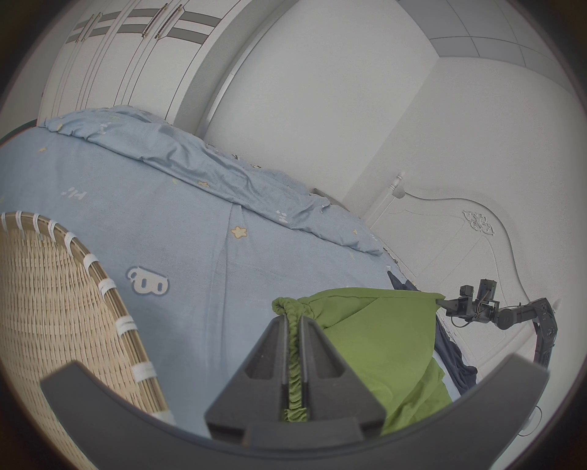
I wonder if the surface at 306,283 is further away from the camera than the surface at 387,166. (Y/N)
N
How far away does the surface at 181,268 sit from the point where this was shot?
17.5 cm.
I'm trying to figure out if the surface at 318,341 or the surface at 172,123 is closer to the camera. Which?
That's the surface at 318,341.
how far apart the surface at 181,268 and the surface at 387,166
About 170.1 cm apart.
Can you tell how far the surface at 366,219 is from the camera?
Close to 130.9 cm.
Tell me the distance from the viewpoint to the surface at 182,346.
Roughly 11.1 cm from the viewpoint.
Distance, the surface at 182,346 to the surface at 306,283?
Just about 22.9 cm.
